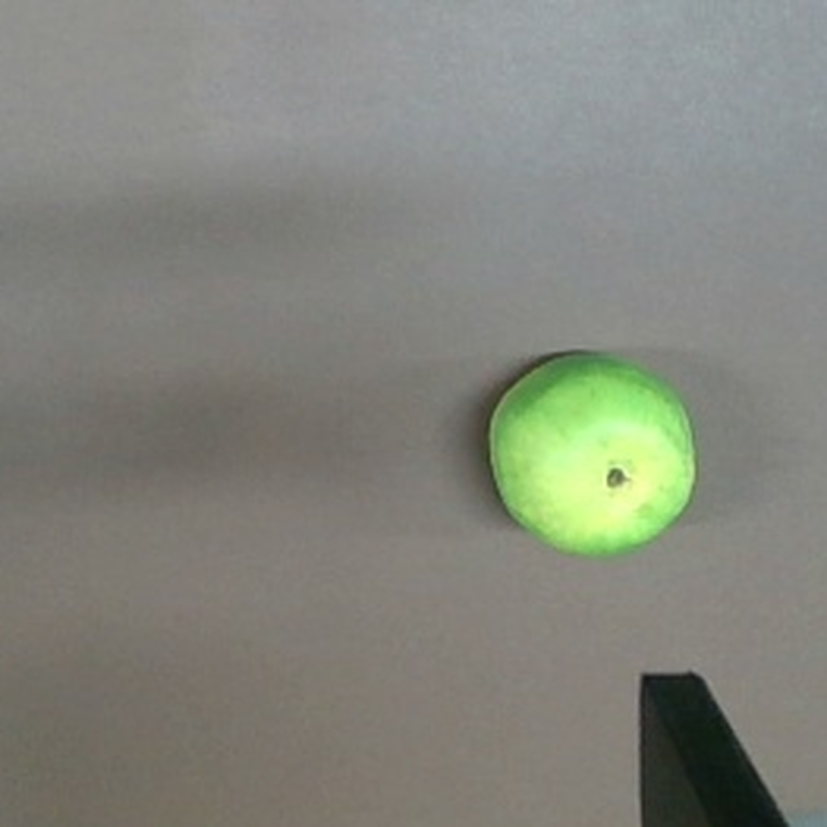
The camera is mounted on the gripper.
Width-wise, the apple at pixel (589, 438) comes in at 7.6 cm.
Measured from the camera, the apple at pixel (589, 438) is 45.2 cm away.
